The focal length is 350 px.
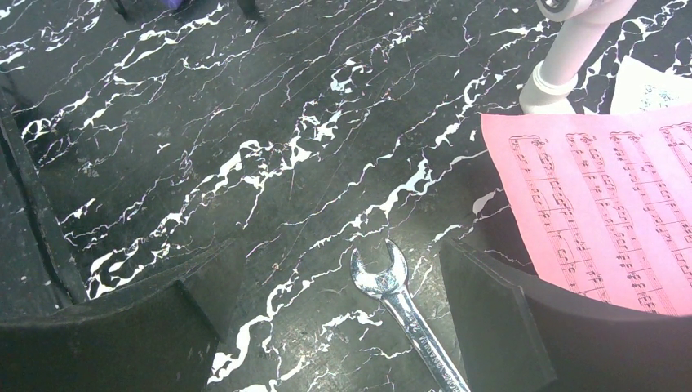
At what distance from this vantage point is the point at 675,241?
0.829 feet

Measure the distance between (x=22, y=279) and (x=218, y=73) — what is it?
0.289 m

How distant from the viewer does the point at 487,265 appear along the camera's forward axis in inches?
4.17

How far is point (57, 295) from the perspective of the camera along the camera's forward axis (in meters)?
0.340

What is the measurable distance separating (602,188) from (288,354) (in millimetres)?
274

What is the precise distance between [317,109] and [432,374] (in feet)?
0.851

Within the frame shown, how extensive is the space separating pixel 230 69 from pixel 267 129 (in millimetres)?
93

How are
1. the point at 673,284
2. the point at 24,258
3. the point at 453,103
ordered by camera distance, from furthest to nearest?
the point at 24,258 → the point at 453,103 → the point at 673,284

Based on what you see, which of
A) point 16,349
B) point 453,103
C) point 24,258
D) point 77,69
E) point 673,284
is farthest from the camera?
point 77,69

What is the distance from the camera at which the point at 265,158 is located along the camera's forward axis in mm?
348

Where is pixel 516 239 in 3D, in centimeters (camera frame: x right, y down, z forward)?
(14.0, 3.3, 29.0)

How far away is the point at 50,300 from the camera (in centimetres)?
34.0

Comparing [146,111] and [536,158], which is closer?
[536,158]

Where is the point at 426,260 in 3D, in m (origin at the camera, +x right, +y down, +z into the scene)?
(0.067, 0.050, 0.296)

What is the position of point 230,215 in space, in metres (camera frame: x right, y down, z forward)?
(-0.110, 0.015, 0.335)

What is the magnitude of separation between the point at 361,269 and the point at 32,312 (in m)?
0.322

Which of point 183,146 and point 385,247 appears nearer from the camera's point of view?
point 385,247

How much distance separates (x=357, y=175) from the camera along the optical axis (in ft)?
1.076

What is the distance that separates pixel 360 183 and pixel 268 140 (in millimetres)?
104

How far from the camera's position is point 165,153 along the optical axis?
36.8 cm

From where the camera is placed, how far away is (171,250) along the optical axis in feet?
1.094

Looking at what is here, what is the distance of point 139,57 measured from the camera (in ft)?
1.362

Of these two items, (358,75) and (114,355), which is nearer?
(114,355)
